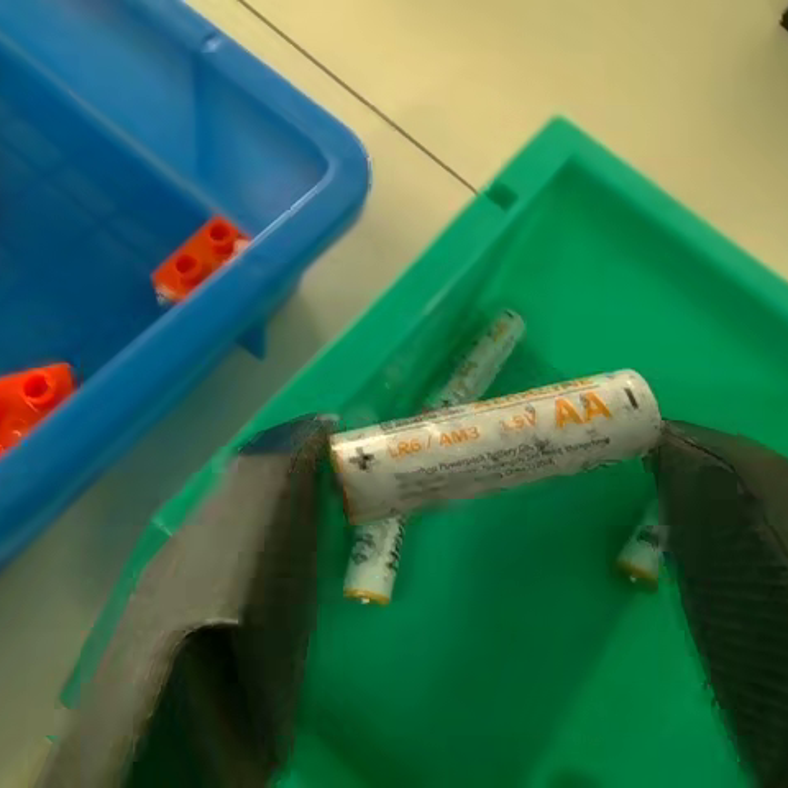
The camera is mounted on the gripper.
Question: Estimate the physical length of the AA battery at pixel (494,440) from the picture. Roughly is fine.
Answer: About 0.05 meters.

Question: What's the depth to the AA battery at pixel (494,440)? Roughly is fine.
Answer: Roughly 0.10 meters from the viewpoint.

